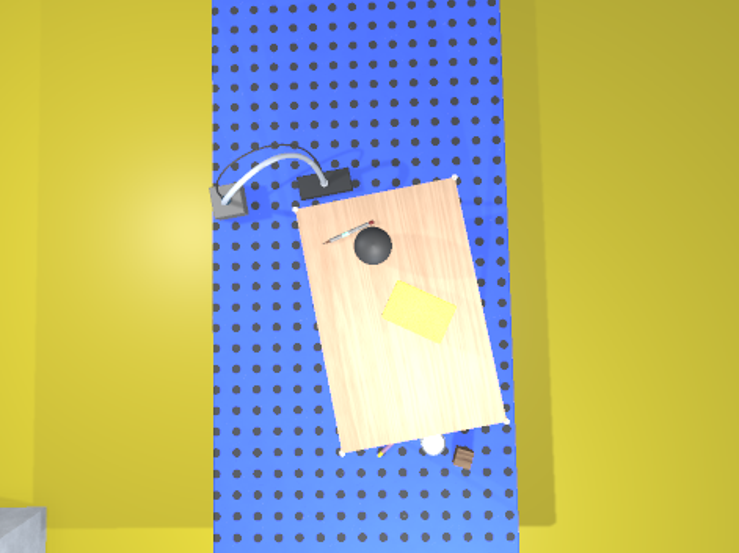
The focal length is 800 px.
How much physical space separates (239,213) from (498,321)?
0.647 meters

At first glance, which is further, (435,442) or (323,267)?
(435,442)

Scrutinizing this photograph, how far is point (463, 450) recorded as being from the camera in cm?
182.7

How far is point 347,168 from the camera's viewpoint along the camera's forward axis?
184.3cm

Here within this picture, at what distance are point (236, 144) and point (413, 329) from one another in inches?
29.72

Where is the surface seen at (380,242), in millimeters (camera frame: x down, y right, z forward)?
(-59, 19, 1347)

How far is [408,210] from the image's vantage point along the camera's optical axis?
141.0 centimetres

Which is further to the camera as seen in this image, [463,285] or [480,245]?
[480,245]

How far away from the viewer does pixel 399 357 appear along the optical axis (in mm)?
1410

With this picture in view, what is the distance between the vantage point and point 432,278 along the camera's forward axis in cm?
140.9

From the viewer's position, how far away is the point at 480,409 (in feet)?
4.618

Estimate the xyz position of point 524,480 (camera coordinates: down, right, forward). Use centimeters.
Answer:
(62.8, 48.1, 254.8)

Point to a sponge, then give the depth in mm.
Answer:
[419, 312], 1372 mm

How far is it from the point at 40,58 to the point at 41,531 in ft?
4.995

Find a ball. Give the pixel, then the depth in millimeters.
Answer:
(372, 245), 1344 millimeters

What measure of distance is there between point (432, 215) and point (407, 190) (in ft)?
0.206

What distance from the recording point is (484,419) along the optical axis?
1.407 meters

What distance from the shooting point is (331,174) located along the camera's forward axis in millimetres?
1844

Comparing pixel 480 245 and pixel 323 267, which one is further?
pixel 480 245
